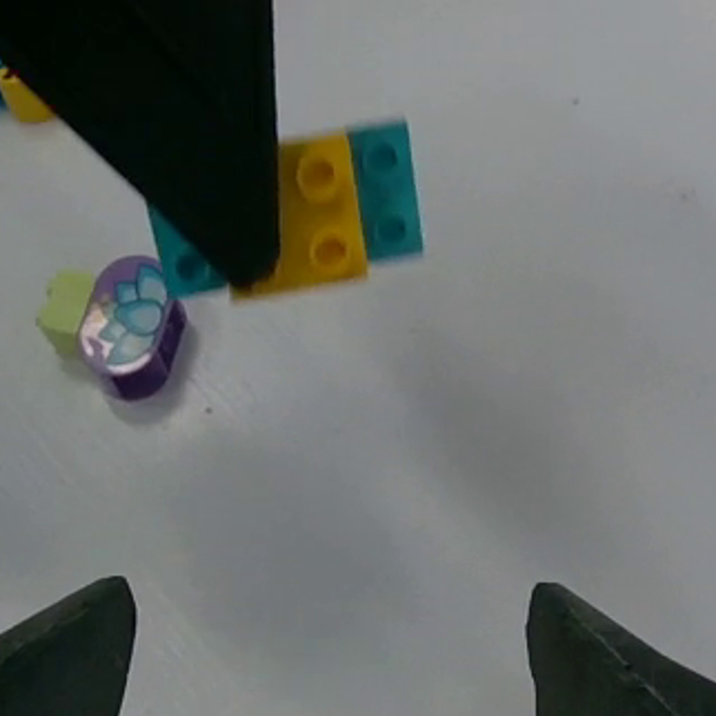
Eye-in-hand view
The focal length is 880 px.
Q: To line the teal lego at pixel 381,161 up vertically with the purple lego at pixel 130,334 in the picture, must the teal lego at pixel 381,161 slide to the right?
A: no
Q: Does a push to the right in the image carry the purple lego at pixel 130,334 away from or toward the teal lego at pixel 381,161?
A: toward
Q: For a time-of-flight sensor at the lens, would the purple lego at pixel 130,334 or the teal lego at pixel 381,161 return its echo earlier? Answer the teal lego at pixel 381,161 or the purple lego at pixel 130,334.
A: the teal lego
